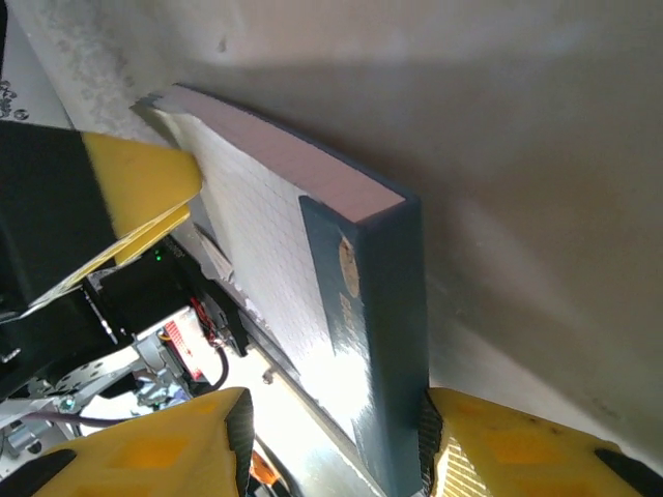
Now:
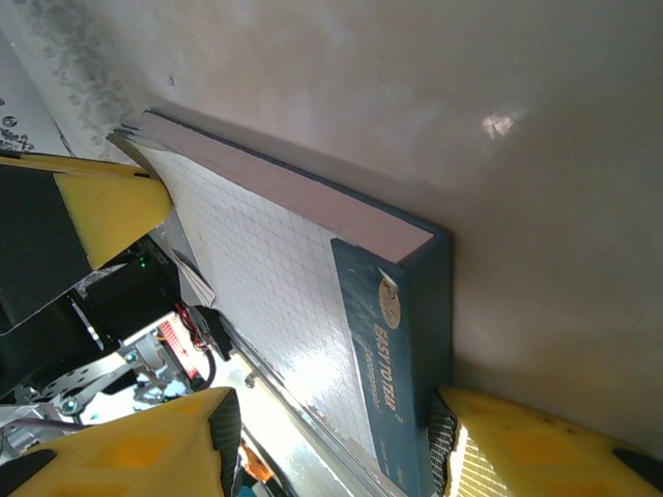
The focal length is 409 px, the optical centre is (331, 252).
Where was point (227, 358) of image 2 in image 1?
[243, 354]
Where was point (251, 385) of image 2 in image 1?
[269, 381]
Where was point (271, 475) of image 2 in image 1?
[277, 478]
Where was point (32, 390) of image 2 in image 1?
[45, 384]
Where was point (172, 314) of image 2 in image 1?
[187, 309]
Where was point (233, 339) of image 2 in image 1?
[251, 333]
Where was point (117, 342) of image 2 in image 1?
[131, 336]
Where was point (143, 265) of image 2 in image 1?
[158, 258]
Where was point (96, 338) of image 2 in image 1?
[110, 331]
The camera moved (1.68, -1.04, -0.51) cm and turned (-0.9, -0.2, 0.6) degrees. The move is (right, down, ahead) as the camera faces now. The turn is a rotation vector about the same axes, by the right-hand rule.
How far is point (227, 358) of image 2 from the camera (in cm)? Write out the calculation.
Same point in image 1: (243, 354)
Lens distortion: small
Corrected for the turn = (243, 354) rotated by (0.9, 0.2, -0.6) degrees = (246, 348)
Shift in x = 246 - 227 = 19 px
Pixels from centre = 246 - 331 = -85 px
Depth = (focal length * move right - pixels from centre * move ahead) / shift = (409 * 1.68 - (-85) * (-0.51)) / 19 = (687.12 - 43.35) / 19 = 643.77 / 19 = 33.9 cm
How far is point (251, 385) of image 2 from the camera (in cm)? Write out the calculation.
Same point in image 1: (269, 381)
Lens distortion: small
Corrected for the turn = (269, 381) rotated by (0.9, 0.2, -0.6) degrees = (272, 375)
Shift in x = 272 - 251 = 21 px
Pixels from centre = 272 - 331 = -59 px
Depth = (focal length * move right - pixels from centre * move ahead) / shift = (409 * 1.68 - (-59) * (-0.51)) / 21 = (687.12 - 30.09) / 21 = 657.03 / 21 = 31.3 cm
